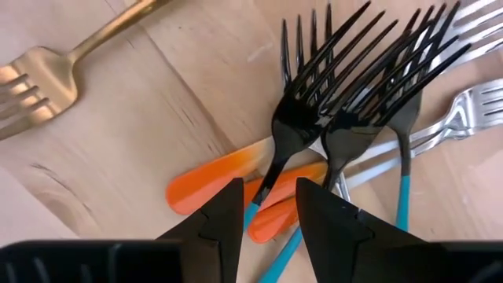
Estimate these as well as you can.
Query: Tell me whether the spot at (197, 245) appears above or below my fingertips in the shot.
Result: below
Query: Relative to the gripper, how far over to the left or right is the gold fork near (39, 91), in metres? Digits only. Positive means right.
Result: -0.101
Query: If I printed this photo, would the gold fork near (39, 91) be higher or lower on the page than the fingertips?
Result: higher
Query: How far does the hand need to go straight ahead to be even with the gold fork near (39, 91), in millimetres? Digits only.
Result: 14
